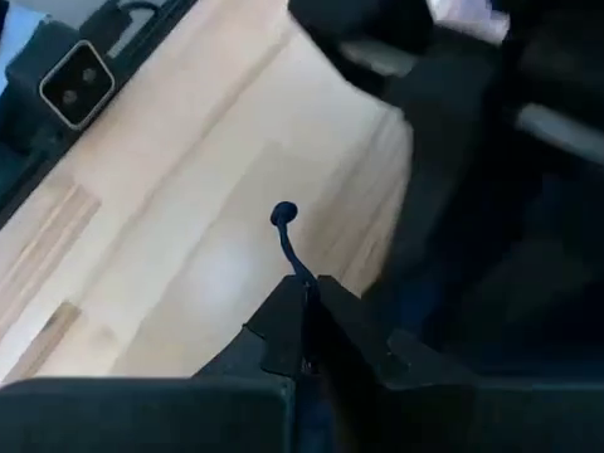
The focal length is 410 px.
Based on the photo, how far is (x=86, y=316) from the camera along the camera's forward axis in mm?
238

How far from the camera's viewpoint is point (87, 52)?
0.784 ft

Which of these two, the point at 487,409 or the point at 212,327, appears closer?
the point at 487,409

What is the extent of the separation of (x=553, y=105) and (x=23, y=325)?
0.279 meters

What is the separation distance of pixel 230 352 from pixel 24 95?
0.795 ft

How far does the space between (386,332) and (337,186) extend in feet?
0.663

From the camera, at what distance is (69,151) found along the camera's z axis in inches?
10.55

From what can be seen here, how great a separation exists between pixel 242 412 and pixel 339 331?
0.044m

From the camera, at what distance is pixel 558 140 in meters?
0.107

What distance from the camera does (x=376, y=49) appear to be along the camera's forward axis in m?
0.148

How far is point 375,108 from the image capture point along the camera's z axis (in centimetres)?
28.9

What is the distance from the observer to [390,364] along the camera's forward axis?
0.205 ft

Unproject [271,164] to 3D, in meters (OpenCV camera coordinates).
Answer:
(-0.021, -0.042, 0.273)

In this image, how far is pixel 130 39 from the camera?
293 millimetres

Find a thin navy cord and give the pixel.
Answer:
(291, 246)

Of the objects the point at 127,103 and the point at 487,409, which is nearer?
the point at 487,409

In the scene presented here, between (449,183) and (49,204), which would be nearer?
(449,183)

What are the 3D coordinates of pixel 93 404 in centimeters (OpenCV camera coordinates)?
(-1.7, 1.5, 3.3)
